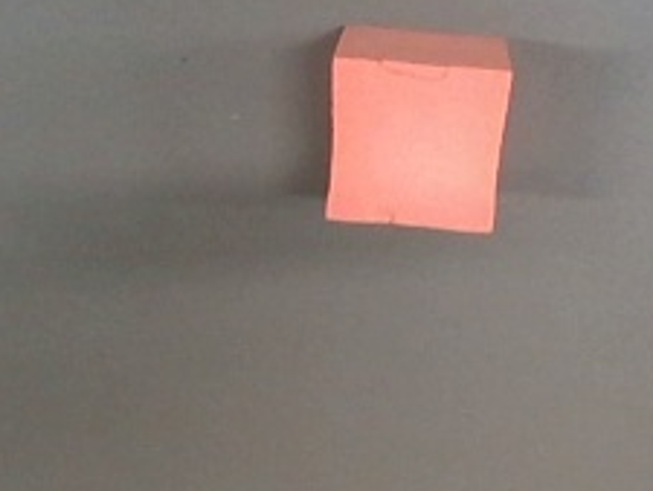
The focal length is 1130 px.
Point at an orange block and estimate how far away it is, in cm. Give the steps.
Position in the image: (422, 94)
Endpoints: (334, 121), (502, 135)
Size in pixels = √((502 − 334)² + (135 − 121)²) = 169 px
Actual size ≈ 5.9 cm
Depth = focal length × actual size / size in pixels = 1130 × 5.9 / 169 = 39.4 cm
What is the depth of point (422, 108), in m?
0.39
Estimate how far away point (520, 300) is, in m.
0.48
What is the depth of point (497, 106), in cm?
39.0
